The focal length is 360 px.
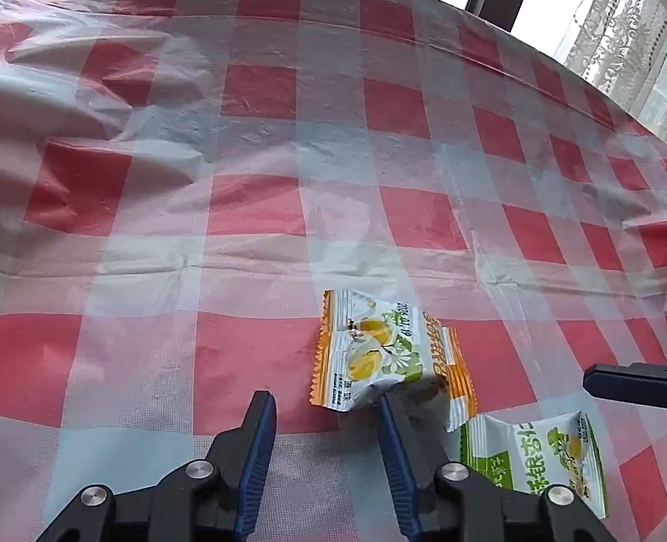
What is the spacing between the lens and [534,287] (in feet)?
0.761

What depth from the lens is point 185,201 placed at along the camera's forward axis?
0.662 ft

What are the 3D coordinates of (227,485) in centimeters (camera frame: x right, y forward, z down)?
(-2.4, 6.9, 4.8)

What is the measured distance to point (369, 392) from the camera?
11.9 centimetres

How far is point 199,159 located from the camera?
223 millimetres

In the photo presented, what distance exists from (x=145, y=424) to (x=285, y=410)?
5.4 centimetres

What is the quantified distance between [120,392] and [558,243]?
33.3 centimetres

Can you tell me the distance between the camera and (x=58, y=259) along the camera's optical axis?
0.150 metres

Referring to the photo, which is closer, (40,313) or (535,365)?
(40,313)

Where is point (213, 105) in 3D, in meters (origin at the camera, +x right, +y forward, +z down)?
(-0.086, 0.237, -0.124)

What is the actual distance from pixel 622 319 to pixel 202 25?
1.441 ft

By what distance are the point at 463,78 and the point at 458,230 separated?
7.15 inches

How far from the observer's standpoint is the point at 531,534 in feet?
0.183

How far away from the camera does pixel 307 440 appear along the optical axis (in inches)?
4.93

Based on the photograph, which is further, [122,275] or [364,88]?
[364,88]

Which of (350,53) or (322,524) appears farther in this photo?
(350,53)

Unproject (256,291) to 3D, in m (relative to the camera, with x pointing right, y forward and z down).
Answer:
(-0.036, 0.169, 0.010)

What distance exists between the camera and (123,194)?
186 mm

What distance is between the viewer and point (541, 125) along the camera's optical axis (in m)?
0.335

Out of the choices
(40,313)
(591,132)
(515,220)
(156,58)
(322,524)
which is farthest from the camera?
(591,132)

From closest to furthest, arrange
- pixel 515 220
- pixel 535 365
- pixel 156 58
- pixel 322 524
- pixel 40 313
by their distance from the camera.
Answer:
pixel 322 524, pixel 40 313, pixel 535 365, pixel 156 58, pixel 515 220

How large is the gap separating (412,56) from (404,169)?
133 mm

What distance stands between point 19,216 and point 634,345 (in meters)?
0.445
